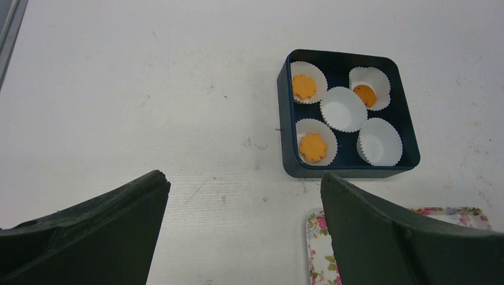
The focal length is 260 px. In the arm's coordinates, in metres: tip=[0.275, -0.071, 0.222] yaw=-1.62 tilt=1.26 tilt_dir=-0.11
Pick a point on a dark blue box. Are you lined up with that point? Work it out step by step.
Dark blue box: pixel (286, 119)
Where the gripper would land, going straight down: (219, 213)
Offset right in the picture ≈ 0.087 m
Offset up in the picture ≈ 0.133 m
Picture right, in the arm's axes = (cos(yaw), sin(yaw)) = (cos(-1.62), sin(-1.62)) = (-0.049, -0.999)
Picture up, in the arm's axes = (-sin(yaw), cos(yaw)) = (0.999, -0.049)
Move = offset right × picture right + offset up × picture up = 0.087 × (-0.049, -0.999) + 0.133 × (0.999, -0.049) = (0.129, -0.093) m
Goal = tip + move = (0.275, -0.071) + (0.129, -0.093) = (0.404, -0.164) m
Length of the move = √(0.129² + (-0.093)²) = 0.159 m
Lined up (within 0.02 m)? 0.159 ≥ 0.02, so no
